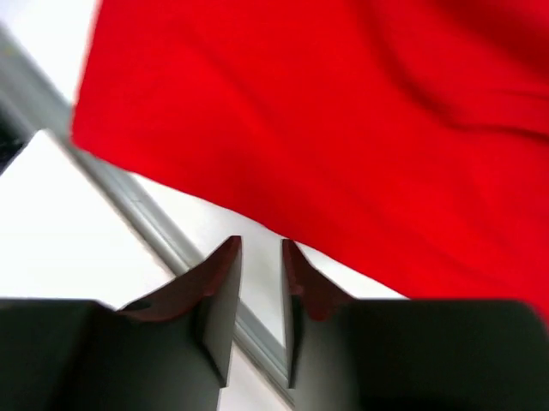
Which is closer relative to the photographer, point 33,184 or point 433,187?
point 433,187

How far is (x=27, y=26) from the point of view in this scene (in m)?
0.244

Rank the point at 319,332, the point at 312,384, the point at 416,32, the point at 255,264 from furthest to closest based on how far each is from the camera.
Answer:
1. the point at 255,264
2. the point at 416,32
3. the point at 312,384
4. the point at 319,332

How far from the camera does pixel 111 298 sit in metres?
0.293

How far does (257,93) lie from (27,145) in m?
0.195

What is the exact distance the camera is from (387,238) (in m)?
0.231

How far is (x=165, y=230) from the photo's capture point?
268 millimetres

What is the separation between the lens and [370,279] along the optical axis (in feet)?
0.801

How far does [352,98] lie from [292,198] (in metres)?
0.078

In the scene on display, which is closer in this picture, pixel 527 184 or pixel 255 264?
pixel 527 184

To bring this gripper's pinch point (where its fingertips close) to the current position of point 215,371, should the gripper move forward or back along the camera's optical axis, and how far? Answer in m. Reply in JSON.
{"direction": "back", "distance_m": 0.053}

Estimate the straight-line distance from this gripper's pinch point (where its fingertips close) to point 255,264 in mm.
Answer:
114

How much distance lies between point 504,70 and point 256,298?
22.8 cm

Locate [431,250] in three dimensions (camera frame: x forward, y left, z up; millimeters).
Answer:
(227, -107, -27)

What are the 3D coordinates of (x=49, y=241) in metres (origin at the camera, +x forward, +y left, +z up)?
(0.287, 0.195, -0.026)

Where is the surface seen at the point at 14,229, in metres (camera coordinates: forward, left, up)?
(0.288, 0.226, -0.016)

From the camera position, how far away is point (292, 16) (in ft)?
0.698

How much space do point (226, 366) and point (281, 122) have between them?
0.160 m

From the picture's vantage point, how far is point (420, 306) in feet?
0.114

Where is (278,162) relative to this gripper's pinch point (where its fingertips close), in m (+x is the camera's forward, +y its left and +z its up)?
(0.087, -0.009, 0.051)

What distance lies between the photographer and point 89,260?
28.6 cm

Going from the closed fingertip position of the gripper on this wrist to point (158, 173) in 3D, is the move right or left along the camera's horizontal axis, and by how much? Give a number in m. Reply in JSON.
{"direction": "left", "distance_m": 0.082}

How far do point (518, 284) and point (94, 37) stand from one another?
0.341 metres

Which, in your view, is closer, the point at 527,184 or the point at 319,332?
the point at 319,332

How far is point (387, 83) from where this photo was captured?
8.39 inches

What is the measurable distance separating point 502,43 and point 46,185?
0.339 m

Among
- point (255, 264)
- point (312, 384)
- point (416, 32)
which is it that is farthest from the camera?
point (255, 264)
